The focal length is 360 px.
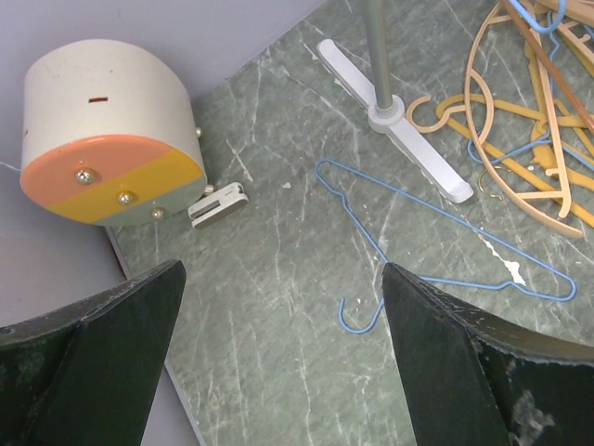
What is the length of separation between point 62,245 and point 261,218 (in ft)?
1.091

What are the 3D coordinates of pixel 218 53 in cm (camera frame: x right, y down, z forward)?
(-14.3, -31.7, 66.8)

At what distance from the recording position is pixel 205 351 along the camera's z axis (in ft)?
1.898

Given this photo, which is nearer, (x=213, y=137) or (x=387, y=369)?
(x=387, y=369)

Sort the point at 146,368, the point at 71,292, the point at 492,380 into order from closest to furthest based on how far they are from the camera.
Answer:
the point at 492,380, the point at 146,368, the point at 71,292

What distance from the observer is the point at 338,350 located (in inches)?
20.58

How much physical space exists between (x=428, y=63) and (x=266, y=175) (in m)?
0.328

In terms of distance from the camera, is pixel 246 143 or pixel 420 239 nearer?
pixel 420 239

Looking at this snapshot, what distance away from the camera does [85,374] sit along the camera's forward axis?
8.6 centimetres

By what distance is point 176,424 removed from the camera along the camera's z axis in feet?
1.841

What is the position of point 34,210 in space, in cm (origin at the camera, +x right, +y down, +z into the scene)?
(-43.2, -2.5, 59.5)

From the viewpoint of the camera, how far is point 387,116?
0.561 meters

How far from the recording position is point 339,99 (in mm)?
629

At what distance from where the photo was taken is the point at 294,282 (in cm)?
56.7

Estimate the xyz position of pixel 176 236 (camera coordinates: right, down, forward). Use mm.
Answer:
(-213, 20, 649)

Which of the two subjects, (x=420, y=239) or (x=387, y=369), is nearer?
(x=387, y=369)

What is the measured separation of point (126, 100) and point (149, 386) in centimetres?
43.1

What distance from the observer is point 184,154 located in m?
0.501

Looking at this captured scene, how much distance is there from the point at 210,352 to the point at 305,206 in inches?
10.95

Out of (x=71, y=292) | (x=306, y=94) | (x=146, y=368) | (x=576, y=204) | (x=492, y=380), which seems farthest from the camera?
(x=306, y=94)

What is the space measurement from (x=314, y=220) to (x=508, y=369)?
1.709 ft

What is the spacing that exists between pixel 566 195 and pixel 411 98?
265 millimetres

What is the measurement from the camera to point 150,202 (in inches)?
22.77
